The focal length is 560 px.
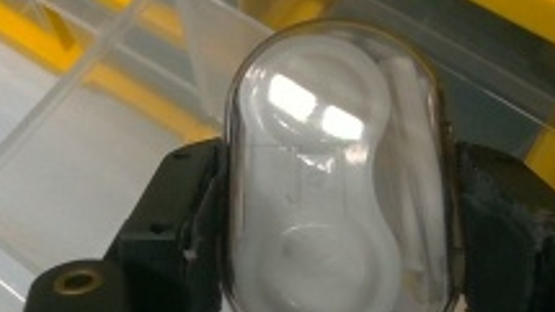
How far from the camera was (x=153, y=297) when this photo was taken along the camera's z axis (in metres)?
0.07

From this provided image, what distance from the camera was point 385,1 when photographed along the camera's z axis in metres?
0.23

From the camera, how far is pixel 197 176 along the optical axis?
3.53 inches

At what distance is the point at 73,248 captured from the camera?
300 mm

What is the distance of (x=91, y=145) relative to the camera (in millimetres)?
324

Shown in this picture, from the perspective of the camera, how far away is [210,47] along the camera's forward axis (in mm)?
153

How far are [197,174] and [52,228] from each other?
0.24 meters

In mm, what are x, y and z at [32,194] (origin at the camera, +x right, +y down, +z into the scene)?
(-137, 22, 313)

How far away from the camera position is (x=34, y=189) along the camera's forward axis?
0.31m

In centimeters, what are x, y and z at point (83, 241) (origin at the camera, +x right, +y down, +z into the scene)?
(-10.4, 4.6, 30.3)

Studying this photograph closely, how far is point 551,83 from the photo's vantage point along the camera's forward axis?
20.7 centimetres

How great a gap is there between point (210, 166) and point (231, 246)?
0.046ft

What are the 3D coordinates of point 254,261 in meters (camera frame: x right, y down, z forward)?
(-0.004, 0.017, 0.089)

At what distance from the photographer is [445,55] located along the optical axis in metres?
0.22
